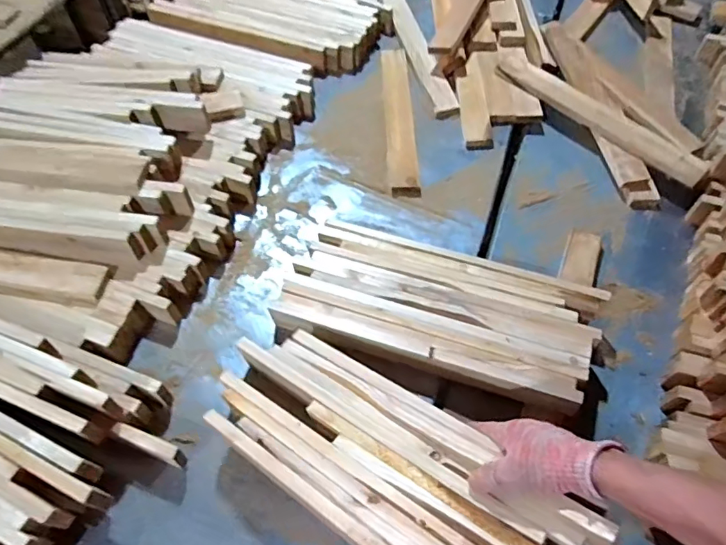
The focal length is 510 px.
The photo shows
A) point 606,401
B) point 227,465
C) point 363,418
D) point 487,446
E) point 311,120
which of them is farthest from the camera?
point 311,120

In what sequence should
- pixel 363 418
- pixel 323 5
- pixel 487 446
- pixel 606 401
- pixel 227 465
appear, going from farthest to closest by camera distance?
pixel 323 5 > pixel 606 401 > pixel 227 465 > pixel 363 418 > pixel 487 446

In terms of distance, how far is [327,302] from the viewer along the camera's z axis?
0.829m

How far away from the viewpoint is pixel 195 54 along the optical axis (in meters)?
1.169

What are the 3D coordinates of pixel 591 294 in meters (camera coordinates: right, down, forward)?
(0.377, 0.039, 0.827)

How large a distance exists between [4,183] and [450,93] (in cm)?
89.8

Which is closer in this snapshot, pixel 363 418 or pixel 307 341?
pixel 363 418

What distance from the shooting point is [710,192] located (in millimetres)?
978

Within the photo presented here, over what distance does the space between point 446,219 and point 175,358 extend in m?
0.549

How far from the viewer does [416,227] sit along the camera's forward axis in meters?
0.978

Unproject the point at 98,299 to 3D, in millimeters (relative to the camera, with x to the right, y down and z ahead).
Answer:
(-427, 46, 824)

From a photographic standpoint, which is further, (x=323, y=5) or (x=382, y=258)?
(x=323, y=5)

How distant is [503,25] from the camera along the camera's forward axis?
1.268m

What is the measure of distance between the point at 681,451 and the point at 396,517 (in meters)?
0.441

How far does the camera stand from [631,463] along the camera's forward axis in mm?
465

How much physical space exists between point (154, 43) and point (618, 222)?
107.0 cm

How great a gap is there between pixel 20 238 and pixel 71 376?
31.9 centimetres

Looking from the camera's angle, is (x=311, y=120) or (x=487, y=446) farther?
(x=311, y=120)

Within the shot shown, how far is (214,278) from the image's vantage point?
93.2 cm

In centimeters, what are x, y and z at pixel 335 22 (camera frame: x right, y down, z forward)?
(-6.5, -58.9, 125.9)

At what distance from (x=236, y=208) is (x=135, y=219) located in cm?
21.0

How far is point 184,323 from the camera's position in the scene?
34.28 inches

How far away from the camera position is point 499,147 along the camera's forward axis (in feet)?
3.582
